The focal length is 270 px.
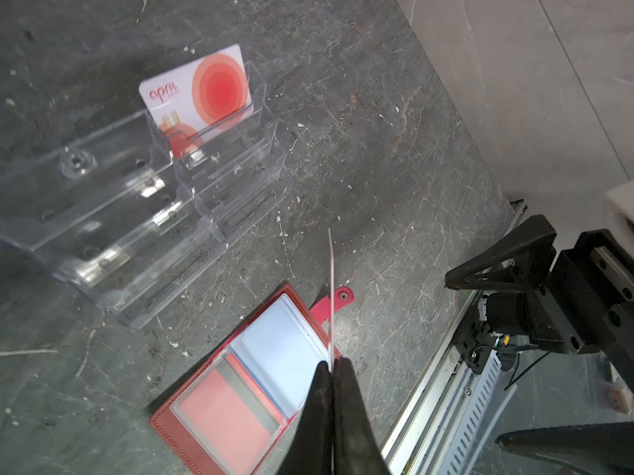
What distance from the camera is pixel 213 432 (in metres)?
0.249

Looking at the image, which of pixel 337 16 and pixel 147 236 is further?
pixel 337 16

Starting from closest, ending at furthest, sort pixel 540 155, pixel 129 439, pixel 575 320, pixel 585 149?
pixel 575 320 < pixel 129 439 < pixel 585 149 < pixel 540 155

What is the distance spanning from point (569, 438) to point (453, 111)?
0.578m

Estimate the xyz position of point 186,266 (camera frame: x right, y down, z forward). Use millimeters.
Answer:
(-126, 26, 271)

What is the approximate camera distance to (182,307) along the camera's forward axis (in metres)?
0.264

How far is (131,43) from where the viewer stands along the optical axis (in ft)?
0.944

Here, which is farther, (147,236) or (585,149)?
(585,149)

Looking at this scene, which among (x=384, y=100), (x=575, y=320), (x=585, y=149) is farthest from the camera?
(x=585, y=149)

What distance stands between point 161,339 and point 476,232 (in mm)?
522

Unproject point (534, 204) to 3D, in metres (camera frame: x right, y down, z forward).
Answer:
(0.523, -0.074, 0.598)

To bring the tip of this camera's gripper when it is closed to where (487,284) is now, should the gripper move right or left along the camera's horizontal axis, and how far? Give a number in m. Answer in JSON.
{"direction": "right", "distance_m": 0.133}

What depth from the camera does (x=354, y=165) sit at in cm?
39.2

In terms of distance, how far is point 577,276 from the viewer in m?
0.169

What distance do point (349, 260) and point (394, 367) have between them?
0.147 meters

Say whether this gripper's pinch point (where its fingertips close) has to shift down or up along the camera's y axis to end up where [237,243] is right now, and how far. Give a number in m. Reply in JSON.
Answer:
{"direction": "up", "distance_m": 0.042}

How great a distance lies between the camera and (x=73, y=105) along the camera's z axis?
25.6 cm

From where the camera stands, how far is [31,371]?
216mm

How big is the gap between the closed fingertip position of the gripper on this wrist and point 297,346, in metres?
0.211

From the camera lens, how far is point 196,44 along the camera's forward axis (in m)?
0.320

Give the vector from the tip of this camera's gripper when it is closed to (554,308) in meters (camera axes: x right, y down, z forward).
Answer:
(0.172, 0.003, 0.093)

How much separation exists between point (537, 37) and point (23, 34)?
0.726m

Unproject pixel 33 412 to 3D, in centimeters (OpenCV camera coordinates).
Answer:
(-20.4, 11.8, 21.3)

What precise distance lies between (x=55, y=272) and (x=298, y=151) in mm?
261

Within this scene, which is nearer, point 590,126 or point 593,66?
point 593,66

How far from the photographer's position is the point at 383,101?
453mm

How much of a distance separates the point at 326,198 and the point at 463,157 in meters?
0.357
